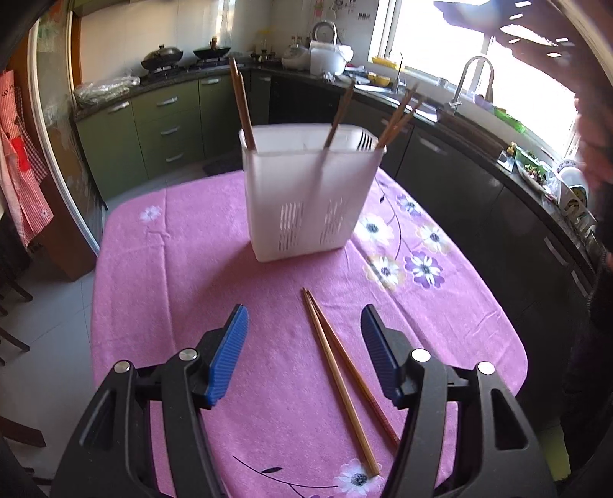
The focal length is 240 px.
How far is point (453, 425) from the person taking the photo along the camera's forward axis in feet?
0.58

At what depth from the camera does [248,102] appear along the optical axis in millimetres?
1513

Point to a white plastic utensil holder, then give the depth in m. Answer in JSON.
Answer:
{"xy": [307, 196], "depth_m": 0.236}

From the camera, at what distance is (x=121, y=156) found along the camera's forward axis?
114.1 centimetres

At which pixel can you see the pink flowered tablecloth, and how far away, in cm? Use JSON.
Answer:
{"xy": [183, 276], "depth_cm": 27.6}

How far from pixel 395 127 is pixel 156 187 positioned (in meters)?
1.82

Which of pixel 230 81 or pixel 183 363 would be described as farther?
pixel 230 81

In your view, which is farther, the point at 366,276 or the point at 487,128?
the point at 487,128

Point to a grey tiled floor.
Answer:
(57, 318)

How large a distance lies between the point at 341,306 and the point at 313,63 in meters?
1.38

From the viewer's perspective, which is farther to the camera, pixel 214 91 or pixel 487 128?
pixel 214 91

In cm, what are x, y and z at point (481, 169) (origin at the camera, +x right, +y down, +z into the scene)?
(60.7, -28.0, 59.6)

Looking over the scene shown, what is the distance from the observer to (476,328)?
26.7cm

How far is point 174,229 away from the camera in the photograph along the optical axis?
0.32 meters

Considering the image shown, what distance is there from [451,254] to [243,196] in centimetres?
37.9

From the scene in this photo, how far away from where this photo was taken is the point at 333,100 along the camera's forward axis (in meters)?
0.96

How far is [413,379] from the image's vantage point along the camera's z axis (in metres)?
0.07

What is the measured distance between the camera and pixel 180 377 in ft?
0.20

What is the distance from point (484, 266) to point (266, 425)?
0.94m

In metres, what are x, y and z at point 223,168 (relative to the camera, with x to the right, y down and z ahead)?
(-0.626, -0.648, 1.685)
